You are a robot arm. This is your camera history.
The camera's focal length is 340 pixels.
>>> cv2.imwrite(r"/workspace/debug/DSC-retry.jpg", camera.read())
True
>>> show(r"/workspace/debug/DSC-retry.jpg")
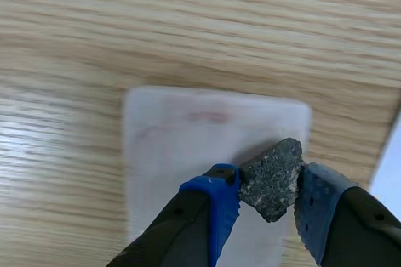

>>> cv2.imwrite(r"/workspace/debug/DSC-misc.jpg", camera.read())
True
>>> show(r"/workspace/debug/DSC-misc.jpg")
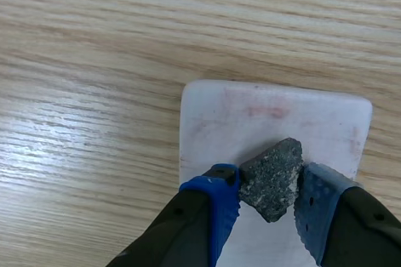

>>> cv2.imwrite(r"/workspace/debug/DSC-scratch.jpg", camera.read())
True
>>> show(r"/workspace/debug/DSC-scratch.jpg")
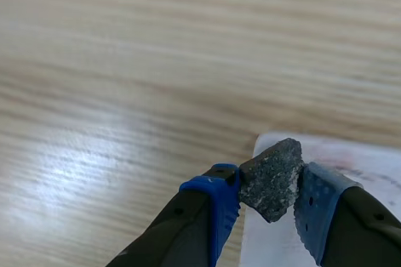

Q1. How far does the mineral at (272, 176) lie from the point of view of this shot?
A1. 13.0 centimeters.

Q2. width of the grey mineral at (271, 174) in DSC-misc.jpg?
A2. 2.2 centimeters.

